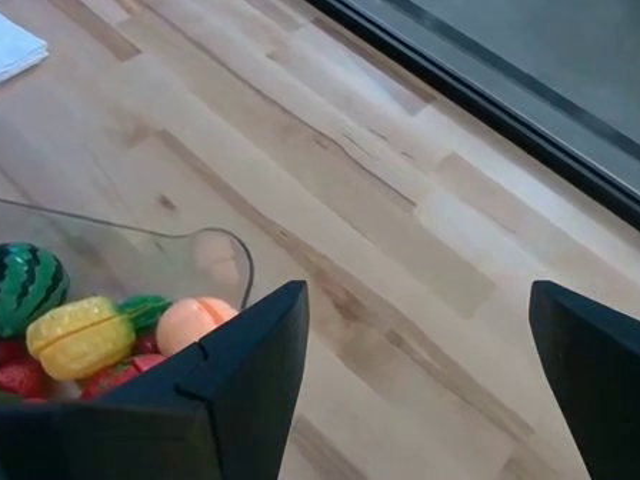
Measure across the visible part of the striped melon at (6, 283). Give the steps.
True span ≈ 5.8 cm
Endpoints: (3, 243), (12, 336)
Span in the image = √((12 − 3)² + (336 − 243)²) = 93 px
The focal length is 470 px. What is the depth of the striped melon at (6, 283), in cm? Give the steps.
Distance from the camera = focal length × true span ÷ span in the image = 470 × 5.8 ÷ 93 = 29.3 cm
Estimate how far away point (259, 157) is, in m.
0.422
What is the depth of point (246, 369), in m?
0.067
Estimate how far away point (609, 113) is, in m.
1.806
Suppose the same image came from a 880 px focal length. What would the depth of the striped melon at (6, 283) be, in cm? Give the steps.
Distance from the camera = focal length × true span ÷ span in the image = 880 × 5.8 ÷ 93 = 54.9 cm
